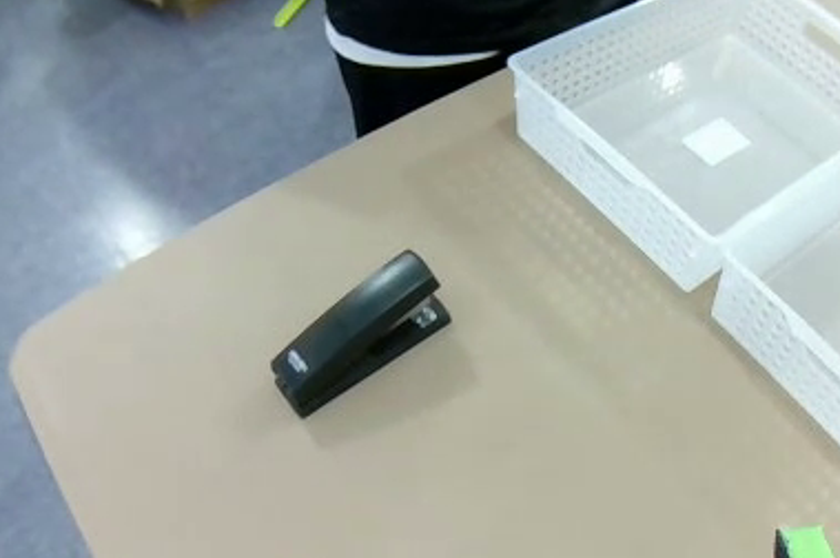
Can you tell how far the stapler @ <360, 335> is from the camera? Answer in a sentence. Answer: From the viewpoint of this photo, the stapler @ <360, 335> is 18.7 inches away.
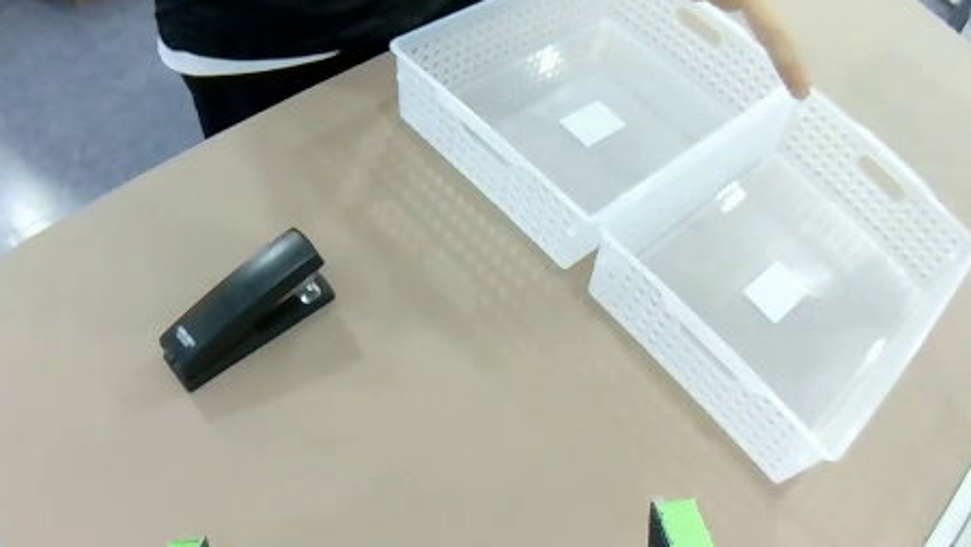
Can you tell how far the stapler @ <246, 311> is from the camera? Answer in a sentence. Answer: From the viewpoint of this photo, the stapler @ <246, 311> is 18.7 inches away.
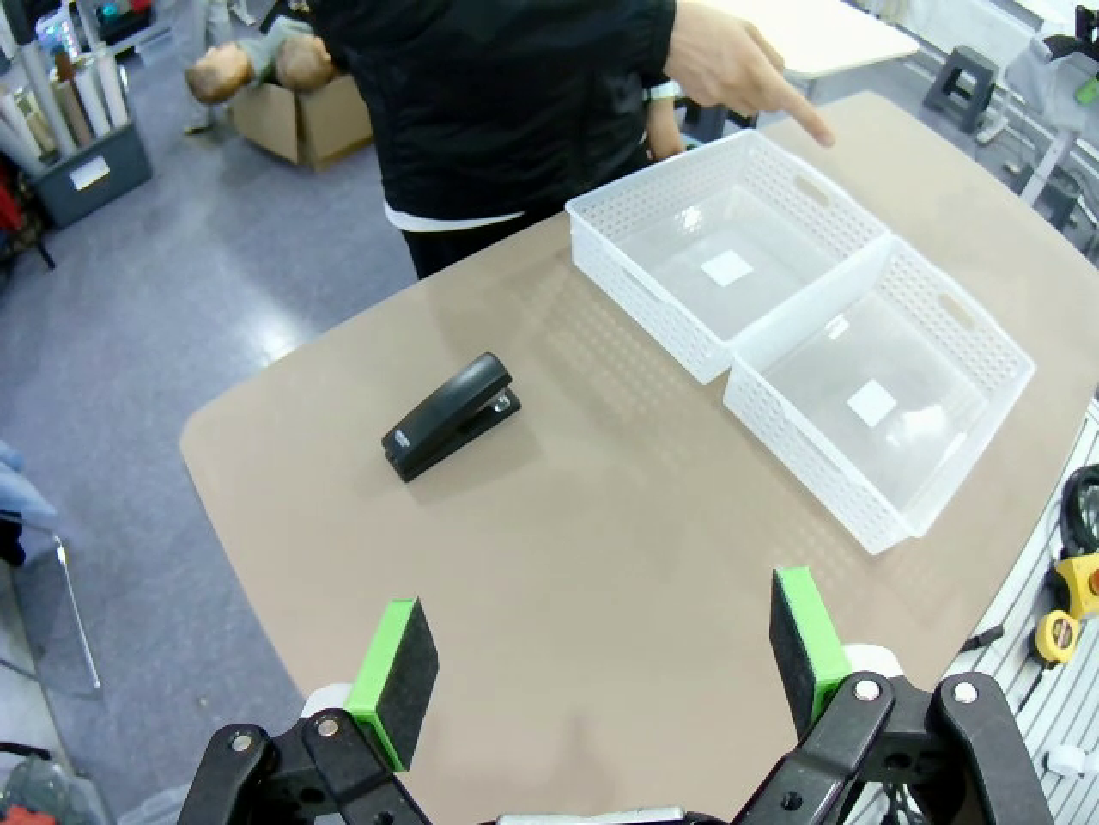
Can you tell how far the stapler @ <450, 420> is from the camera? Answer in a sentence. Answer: From the viewpoint of this photo, the stapler @ <450, 420> is 18.7 inches away.
